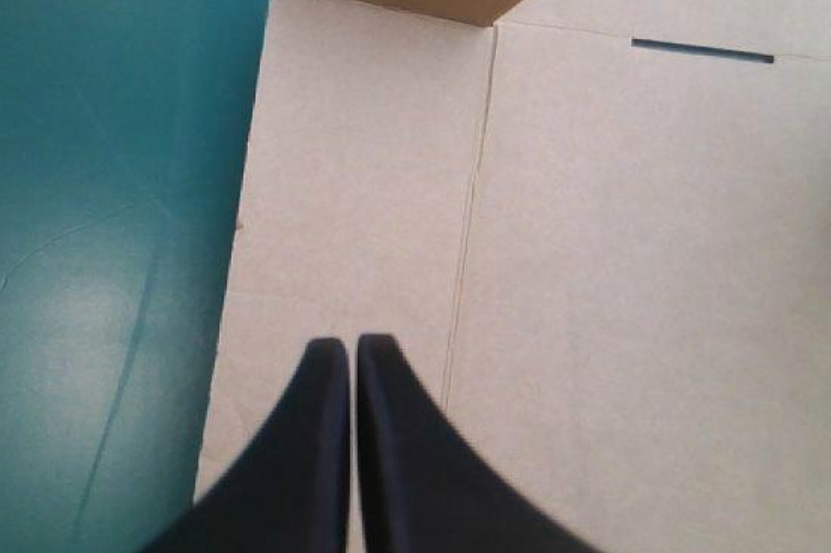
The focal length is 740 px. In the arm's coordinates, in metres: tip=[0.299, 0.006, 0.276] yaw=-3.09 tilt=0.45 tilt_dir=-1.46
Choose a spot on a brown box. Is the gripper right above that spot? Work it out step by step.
Brown box: pixel (621, 250)
Spot straight below the gripper: (362, 312)
Offset right in the picture ≈ 0.109 m
Offset up in the picture ≈ 0.022 m
Picture right, in the arm's axes = (cos(yaw), sin(yaw)) = (cos(-3.09), sin(-3.09)) = (-0.999, -0.052)
Picture up, in the arm's axes = (-sin(yaw), cos(yaw)) = (0.052, -0.999)
Move = offset right × picture right + offset up × picture up = 0.109 × (-0.999, -0.052) + 0.022 × (0.052, -0.999) = (-0.108, -0.028) m
New position = tip + move = (0.299, 0.006) + (-0.108, -0.028) = (0.191, -0.022) m
Length of the move = √((-0.108)² + (-0.028)²) = 0.112 m
Lined up (within 0.02 m)? 0.112 ≥ 0.02, so no
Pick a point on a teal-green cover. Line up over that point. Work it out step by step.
Teal-green cover: pixel (51, 173)
Spot straight below the gripper: (362, 312)
Offset right in the picture ≈ -0.138 m
Offset up in the picture ≈ 0.065 m
Picture right, in the arm's axes = (cos(yaw), sin(yaw)) = (cos(-3.09), sin(-3.09)) = (-0.999, -0.052)
Picture up, in the arm's axes = (-sin(yaw), cos(yaw)) = (0.052, -0.999)
Move = offset right × picture right + offset up × picture up = -0.138 × (-0.999, -0.052) + 0.065 × (0.052, -0.999) = (0.141, -0.058) m
New position = tip + move = (0.299, 0.006) + (0.141, -0.058) = (0.440, -0.052) m
Length of the move = √(0.141² + (-0.058)²) = 0.152 m
Lined up already (within 0.02 m)? 0.152 ≥ 0.02, so no
